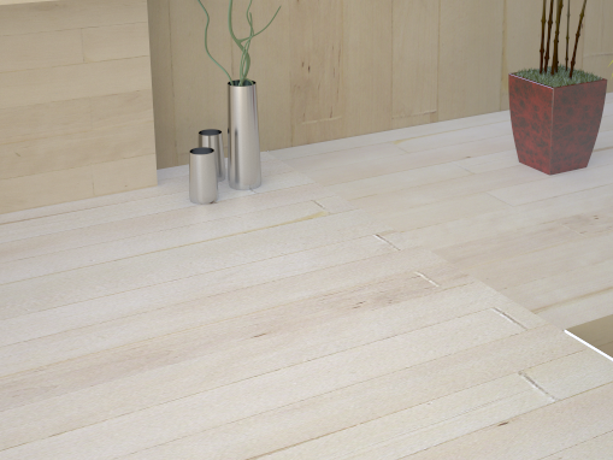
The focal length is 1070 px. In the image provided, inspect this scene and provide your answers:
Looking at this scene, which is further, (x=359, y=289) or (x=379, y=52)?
(x=379, y=52)

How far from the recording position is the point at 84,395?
1946 mm

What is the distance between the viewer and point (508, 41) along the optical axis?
3534mm

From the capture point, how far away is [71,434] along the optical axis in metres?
1.83

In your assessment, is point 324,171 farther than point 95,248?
Yes

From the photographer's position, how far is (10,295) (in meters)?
2.33

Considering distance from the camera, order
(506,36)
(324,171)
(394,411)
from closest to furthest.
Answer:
(394,411) → (324,171) → (506,36)

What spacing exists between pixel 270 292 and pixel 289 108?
103 cm

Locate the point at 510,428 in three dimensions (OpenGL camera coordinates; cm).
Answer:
(34, -33, -180)

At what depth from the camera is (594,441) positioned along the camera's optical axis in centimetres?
176

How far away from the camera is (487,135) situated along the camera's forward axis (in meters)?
3.35

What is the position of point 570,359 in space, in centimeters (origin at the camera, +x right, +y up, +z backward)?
(50, -24, -201)

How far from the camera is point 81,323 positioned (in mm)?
2206

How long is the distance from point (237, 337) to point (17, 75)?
0.99m

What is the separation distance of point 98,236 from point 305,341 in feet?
2.46

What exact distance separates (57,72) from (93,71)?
0.09m

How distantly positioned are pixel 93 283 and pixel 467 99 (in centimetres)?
162

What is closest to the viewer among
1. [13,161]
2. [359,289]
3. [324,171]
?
[359,289]

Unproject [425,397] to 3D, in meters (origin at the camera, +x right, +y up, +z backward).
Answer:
(0.21, -0.29, -1.90)

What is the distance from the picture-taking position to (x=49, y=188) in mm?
2817

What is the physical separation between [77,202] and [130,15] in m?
0.51

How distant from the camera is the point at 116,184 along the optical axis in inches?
114

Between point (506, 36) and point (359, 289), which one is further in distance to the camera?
point (506, 36)
